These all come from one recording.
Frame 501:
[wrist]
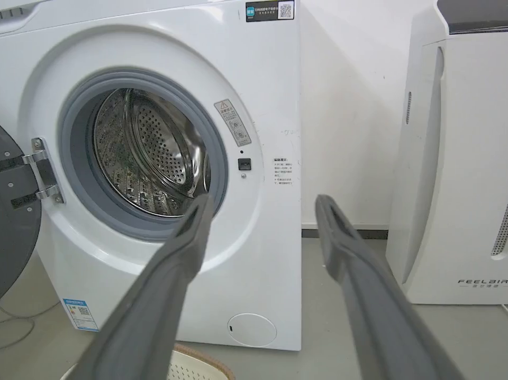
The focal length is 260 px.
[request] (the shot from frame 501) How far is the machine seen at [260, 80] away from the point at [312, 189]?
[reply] 65.1 centimetres
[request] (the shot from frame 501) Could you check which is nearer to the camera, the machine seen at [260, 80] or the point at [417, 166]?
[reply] the machine seen at [260, 80]
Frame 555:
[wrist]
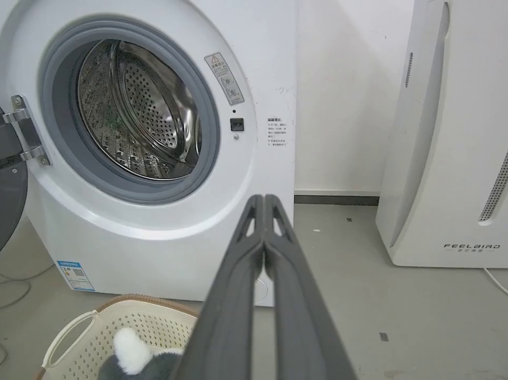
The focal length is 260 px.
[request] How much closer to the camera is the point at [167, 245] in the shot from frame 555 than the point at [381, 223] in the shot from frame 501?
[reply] 40.8 centimetres
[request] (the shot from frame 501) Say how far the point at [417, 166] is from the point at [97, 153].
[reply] 74.0 centimetres
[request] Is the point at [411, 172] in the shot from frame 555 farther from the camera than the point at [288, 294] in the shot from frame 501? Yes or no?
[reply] yes
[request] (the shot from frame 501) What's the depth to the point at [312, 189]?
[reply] 97.7 centimetres
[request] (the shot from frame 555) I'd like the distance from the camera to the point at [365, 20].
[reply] 73.6 centimetres
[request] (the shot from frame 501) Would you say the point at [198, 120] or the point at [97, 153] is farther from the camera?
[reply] the point at [97, 153]
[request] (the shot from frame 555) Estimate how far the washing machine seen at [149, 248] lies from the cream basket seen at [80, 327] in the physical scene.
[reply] 19.0 centimetres
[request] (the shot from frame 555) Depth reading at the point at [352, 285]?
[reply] 71.9 centimetres
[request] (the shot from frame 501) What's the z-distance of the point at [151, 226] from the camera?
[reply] 56.7 centimetres
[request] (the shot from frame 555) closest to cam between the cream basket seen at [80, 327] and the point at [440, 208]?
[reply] the cream basket seen at [80, 327]
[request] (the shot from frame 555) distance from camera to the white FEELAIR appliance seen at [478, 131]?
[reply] 51.0 centimetres
